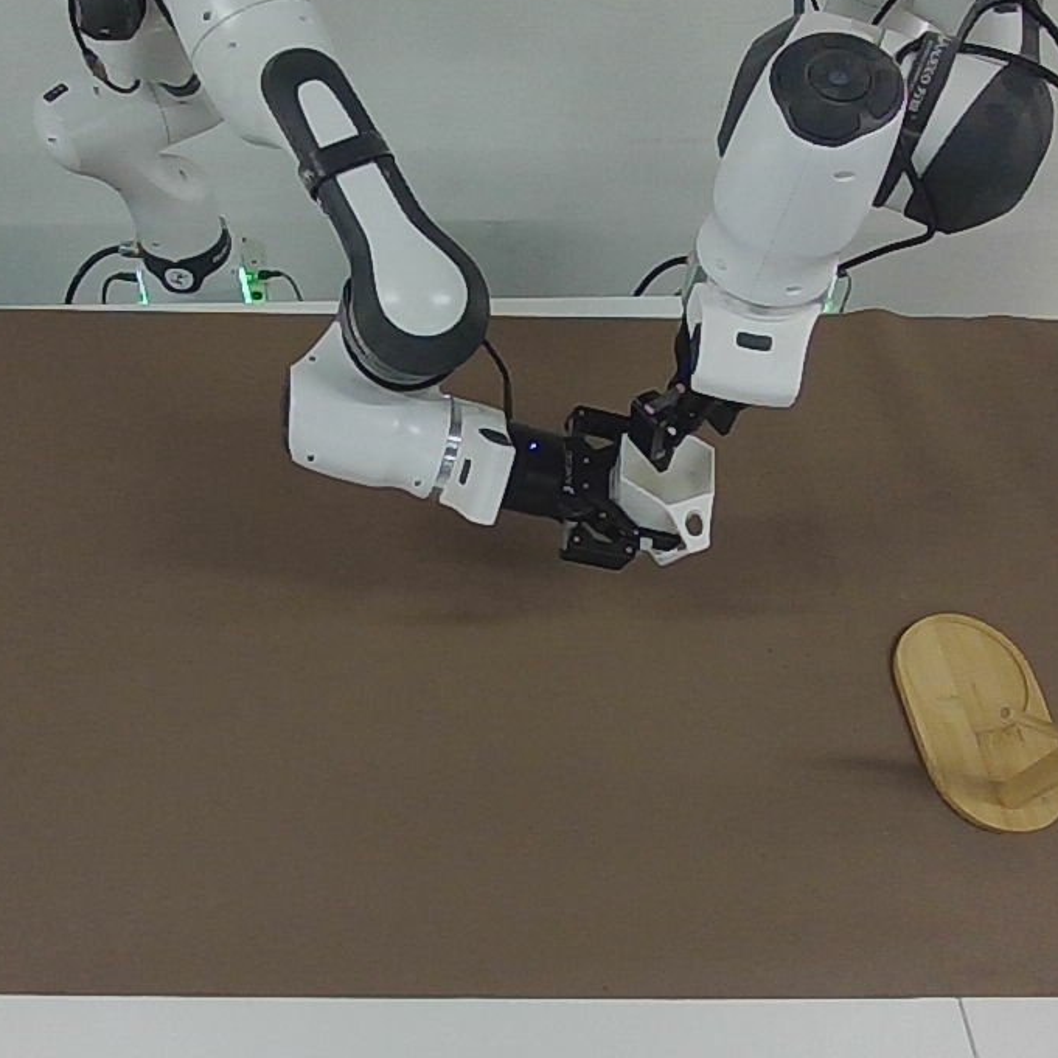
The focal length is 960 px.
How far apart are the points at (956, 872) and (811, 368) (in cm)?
53.2
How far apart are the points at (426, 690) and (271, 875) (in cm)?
21.8
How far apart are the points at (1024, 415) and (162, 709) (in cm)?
104.2
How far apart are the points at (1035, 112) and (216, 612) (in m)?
0.81
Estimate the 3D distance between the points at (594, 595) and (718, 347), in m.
0.46
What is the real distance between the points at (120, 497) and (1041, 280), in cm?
194.8
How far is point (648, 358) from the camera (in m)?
1.21
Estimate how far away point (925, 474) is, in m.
1.10
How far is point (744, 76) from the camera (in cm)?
56.2
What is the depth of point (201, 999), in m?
0.78
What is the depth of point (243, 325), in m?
1.23
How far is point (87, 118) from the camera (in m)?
1.05
